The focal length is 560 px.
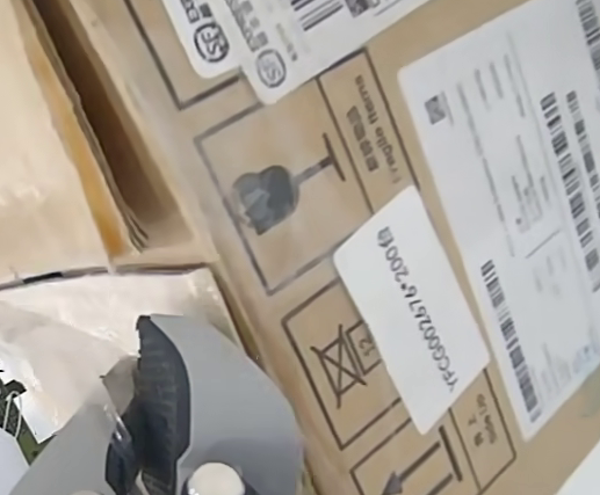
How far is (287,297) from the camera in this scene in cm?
11.8

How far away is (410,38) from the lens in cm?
14.2

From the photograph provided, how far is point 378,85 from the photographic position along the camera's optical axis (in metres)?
0.14

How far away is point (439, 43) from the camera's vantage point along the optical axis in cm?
14.7

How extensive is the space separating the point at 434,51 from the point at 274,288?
2.77 inches

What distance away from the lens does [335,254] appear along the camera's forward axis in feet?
0.41

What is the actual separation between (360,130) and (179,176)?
0.147 feet

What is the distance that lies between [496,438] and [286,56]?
0.11m

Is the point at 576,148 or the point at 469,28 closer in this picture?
the point at 469,28

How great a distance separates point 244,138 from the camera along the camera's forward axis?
11.5cm

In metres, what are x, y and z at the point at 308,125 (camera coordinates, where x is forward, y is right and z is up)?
(0.124, 0.000, 0.025)

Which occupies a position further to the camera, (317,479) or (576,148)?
(576,148)

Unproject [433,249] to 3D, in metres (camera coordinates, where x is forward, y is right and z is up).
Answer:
(0.143, 0.030, -0.001)

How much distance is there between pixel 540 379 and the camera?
170 millimetres

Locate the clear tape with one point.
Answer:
(70,301)

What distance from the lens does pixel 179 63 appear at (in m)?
0.11

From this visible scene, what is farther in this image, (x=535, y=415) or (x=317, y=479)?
(x=535, y=415)

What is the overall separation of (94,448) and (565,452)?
150 millimetres
